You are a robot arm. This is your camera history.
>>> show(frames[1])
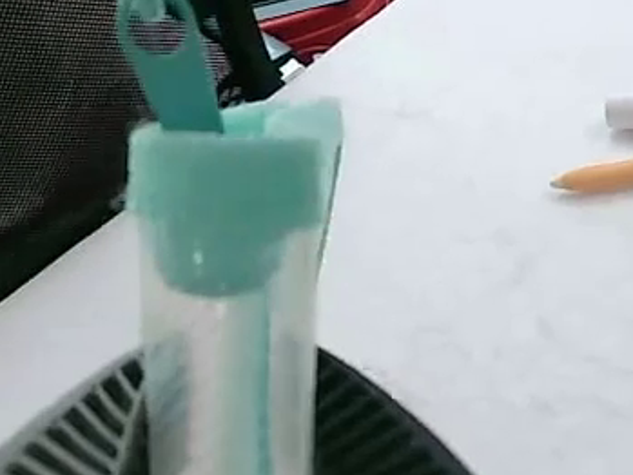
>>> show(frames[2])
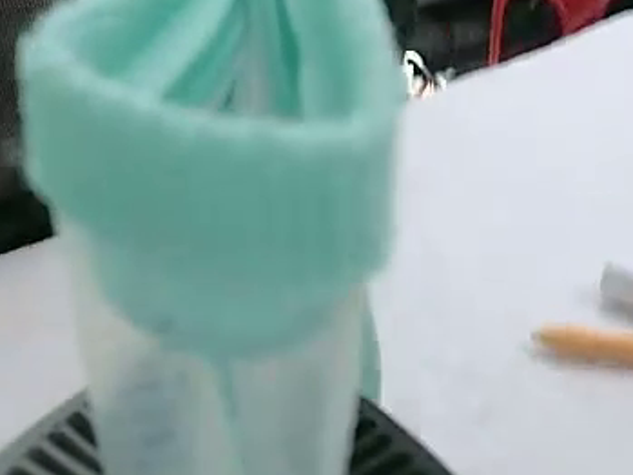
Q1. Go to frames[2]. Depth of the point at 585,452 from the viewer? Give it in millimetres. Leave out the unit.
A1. 301

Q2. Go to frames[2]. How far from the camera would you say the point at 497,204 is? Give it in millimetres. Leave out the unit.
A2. 416

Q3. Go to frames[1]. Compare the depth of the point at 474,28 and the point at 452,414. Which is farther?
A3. point at 474,28

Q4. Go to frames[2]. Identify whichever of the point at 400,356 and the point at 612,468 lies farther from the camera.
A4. point at 400,356

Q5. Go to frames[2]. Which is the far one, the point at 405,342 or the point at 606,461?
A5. point at 405,342

